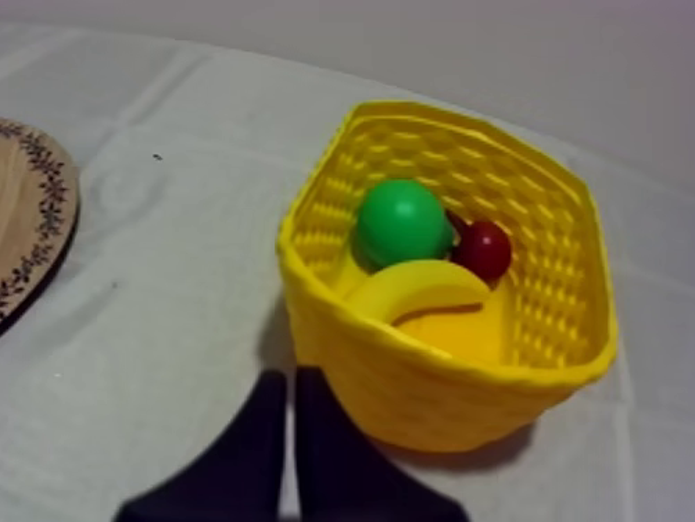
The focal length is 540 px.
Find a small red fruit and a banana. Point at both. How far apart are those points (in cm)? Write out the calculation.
Small red fruit: at (483, 250), depth ≈ 37.3 cm
Banana: at (418, 285), depth ≈ 34.8 cm
Difference across the image ≈ 5.8 cm
Depth difference = 37.3 - 34.8 = 2.5 cm
Total distance = sqrt(difference across the image^2 + depth difference^2) = sqrt(5.8^2 + 2.5^2) = 6.3 cm
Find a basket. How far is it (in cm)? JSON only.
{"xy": [434, 399], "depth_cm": 23.5}
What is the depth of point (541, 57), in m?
0.579
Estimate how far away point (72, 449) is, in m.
0.258
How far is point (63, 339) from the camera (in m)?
0.306
